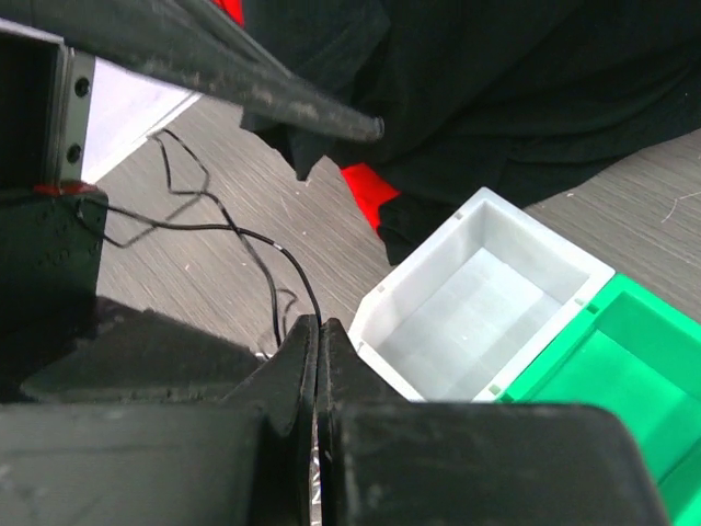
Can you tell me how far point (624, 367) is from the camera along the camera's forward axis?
384 mm

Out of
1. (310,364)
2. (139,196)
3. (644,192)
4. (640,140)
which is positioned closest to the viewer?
(310,364)

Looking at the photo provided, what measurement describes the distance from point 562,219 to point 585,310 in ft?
0.483

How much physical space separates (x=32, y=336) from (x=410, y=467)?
13.8 centimetres

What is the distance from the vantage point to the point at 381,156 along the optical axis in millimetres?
419

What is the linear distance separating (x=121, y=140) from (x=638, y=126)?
61.9cm

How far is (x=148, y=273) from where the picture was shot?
0.532 m

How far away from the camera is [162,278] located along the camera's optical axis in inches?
20.62

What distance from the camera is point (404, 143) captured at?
39.0 cm

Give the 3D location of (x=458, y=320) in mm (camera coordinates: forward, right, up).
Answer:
(432, 97, -52)

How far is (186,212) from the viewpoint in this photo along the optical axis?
562 mm

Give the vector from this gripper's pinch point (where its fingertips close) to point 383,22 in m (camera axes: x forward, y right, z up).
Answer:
(0.083, 0.027, 0.137)

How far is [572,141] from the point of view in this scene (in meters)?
0.448

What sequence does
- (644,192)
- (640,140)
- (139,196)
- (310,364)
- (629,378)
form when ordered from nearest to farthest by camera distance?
1. (310,364)
2. (629,378)
3. (640,140)
4. (644,192)
5. (139,196)

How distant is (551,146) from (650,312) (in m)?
0.192

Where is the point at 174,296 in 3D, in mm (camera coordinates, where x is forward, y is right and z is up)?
(509, -193, -37)

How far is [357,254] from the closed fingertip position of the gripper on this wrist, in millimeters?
339

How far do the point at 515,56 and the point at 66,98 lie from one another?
1.014ft

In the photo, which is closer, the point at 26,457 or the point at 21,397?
the point at 26,457

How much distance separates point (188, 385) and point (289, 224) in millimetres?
402

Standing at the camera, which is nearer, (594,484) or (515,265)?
(594,484)

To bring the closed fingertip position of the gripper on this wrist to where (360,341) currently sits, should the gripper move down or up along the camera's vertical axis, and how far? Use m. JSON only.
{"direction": "down", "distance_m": 0.045}

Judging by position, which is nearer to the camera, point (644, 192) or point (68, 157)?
point (68, 157)

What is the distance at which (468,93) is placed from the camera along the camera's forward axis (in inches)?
14.38

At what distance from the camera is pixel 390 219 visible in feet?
1.539

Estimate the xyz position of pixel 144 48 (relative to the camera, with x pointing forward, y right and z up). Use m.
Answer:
(0.087, -0.039, 0.040)

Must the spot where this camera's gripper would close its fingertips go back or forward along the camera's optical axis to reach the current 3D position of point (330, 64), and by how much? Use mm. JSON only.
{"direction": "forward", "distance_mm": 72}
